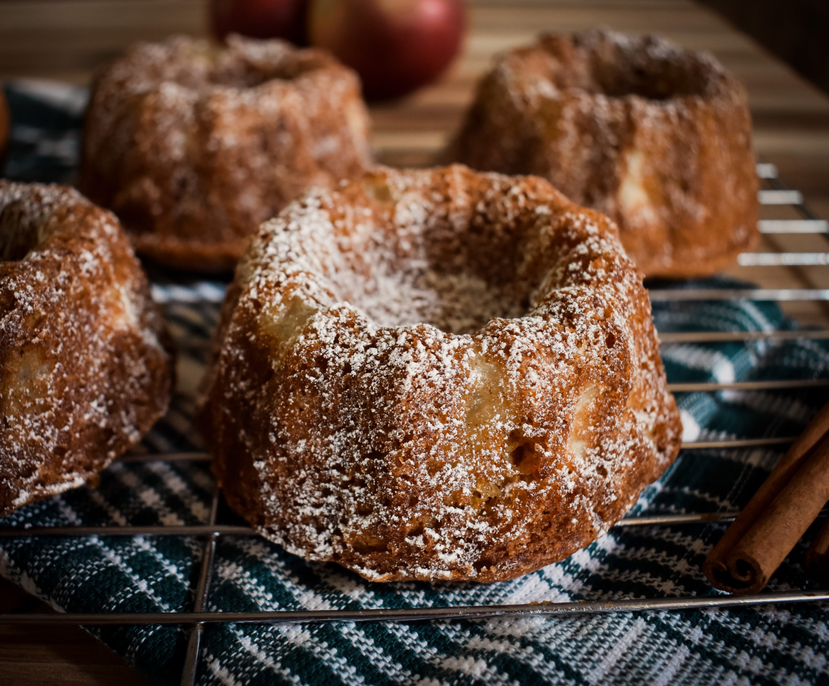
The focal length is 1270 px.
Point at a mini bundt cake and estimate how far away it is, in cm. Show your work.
Position in the image: (436, 377)
Endpoints: (207, 384), (662, 374)
Apparent size = sqrt((662 - 207)^2 + (384 - 374)^2) = 455 px
Actual size: about 9.7 cm
Depth = focal length * actual size / apparent size = 1270 * 9.7 / 455 = 27.1 cm
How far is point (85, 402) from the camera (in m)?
0.285
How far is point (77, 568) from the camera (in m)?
0.274
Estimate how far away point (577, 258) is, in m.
0.287
